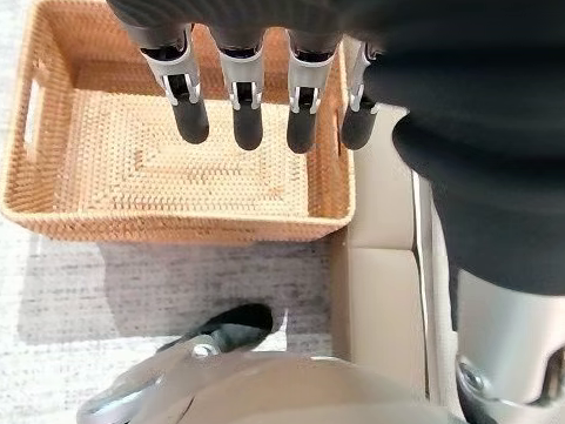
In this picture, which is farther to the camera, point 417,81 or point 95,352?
point 95,352

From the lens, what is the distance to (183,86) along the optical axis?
0.142 m

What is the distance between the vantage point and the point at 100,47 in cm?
49.3

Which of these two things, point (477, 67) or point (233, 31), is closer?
point (477, 67)

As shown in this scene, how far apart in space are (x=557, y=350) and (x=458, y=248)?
2.5 centimetres

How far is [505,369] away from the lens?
2.95 inches

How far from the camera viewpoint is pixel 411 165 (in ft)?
0.229

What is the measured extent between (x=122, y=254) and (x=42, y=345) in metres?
0.173

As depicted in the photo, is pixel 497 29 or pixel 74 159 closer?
pixel 497 29

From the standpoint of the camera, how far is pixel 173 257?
59.3 centimetres

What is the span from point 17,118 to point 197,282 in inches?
13.06

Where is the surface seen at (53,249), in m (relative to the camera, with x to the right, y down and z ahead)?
(-0.364, 0.060, 0.565)

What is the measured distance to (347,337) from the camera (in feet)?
1.384

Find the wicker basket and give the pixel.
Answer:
[60,212]

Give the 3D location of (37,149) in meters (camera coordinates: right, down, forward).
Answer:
(-0.296, -0.075, 0.432)

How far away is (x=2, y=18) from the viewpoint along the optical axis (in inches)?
25.47

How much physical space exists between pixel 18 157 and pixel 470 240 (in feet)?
1.544

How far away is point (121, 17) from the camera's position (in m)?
0.093
